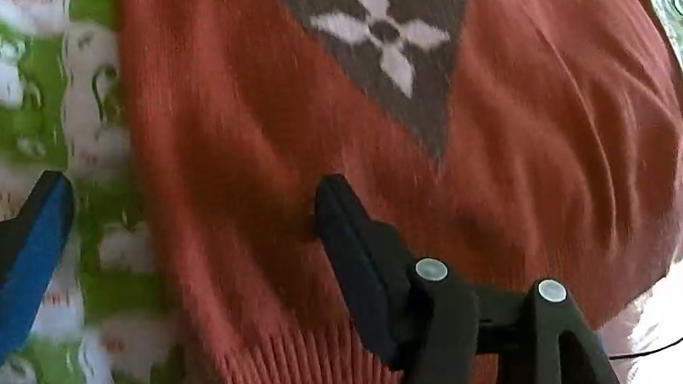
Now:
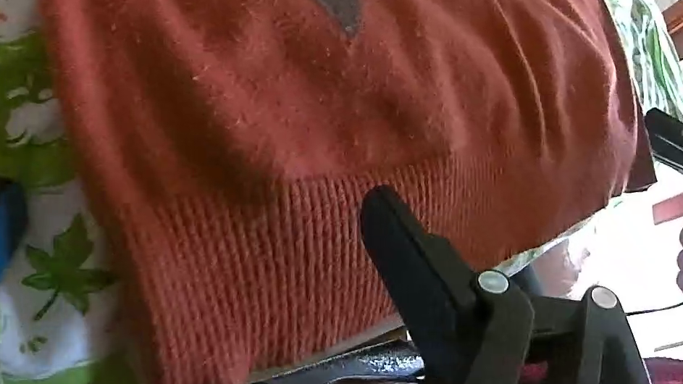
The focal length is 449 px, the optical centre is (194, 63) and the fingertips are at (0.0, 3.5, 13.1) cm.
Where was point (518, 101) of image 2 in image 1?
[591, 192]
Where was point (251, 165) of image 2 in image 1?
[339, 304]
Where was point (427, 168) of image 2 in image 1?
[501, 282]
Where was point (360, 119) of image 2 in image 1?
[442, 247]
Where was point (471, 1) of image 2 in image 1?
[551, 89]
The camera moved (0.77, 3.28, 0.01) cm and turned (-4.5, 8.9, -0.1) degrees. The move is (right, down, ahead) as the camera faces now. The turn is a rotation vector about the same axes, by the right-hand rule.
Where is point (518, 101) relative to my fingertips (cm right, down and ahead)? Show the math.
In image 1: (591, 192)
Lens distortion: too large to triangulate
Estimated depth ≈ 19.2 cm
Right of the camera ≈ 17.2 cm
Down from the camera ≈ 2.0 cm
Offset = (right, down, depth) - fingertips = (17.2, 2.0, 19.2) - (0.0, 3.5, 13.1) = (17.2, -1.5, 6.1) cm
If I closed now, would that point be between the fingertips? no
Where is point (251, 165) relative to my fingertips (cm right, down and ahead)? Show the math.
In image 1: (339, 304)
Lens distortion: too large to triangulate
Estimated depth ≈ 12.5 cm
Right of the camera = (x - centre x) · depth / focal length = (251 - 194) · 12.5 / 449 = 1.6 cm
Down from the camera = (y - centre y) · depth / focal length = (165 - 63) · 12.5 / 449 = 2.8 cm
Offset = (right, down, depth) - fingertips = (1.6, 2.8, 12.5) - (0.0, 3.5, 13.1) = (1.6, -0.7, -0.6) cm
If I closed now, would that point be between the fingertips? yes
